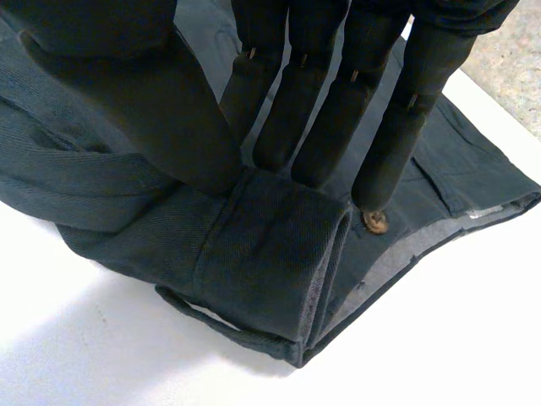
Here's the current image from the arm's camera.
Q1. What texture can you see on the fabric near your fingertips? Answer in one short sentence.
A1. The fabric has a fine woven texture with faint ribbed lines.

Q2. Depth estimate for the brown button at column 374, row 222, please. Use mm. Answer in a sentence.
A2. The brown button at column 374, row 222 lies at roughly 202 mm from the camera.

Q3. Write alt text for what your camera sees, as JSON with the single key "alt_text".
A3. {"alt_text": "Black robotic fingers reaching over a dark folded garment with a button, laid on a white surface."}

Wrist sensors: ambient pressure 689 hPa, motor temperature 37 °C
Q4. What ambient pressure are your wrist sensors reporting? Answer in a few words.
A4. 689 hPa

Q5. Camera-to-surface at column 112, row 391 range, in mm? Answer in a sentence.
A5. In camera coordinates, the surface at column 112, row 391 has a depth of 114 mm.

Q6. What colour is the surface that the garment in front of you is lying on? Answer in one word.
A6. White

